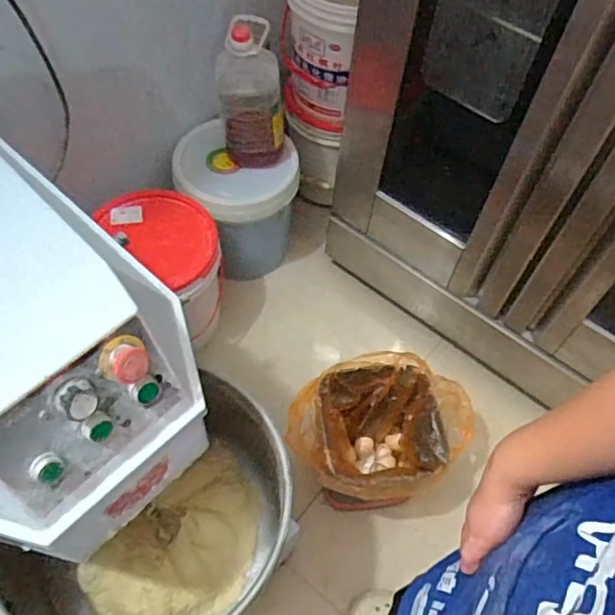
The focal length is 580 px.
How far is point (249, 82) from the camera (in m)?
1.258
